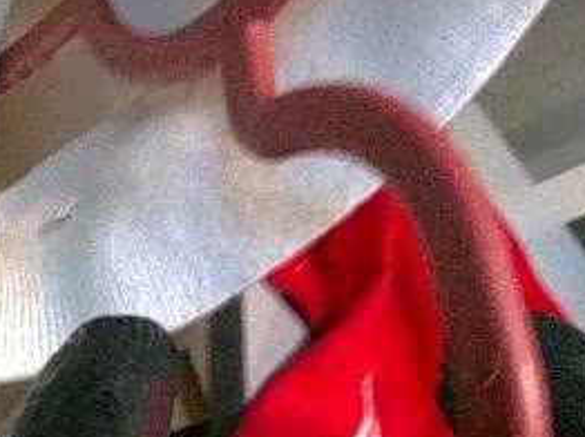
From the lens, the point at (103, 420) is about 7.7 centimeters away.
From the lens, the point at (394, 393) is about 35.1 centimeters away.
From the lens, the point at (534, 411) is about 7.0 centimeters away.
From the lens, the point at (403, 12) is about 13.1 centimeters away.
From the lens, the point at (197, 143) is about 15.6 centimeters away.
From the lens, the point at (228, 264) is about 15.4 centimeters away.
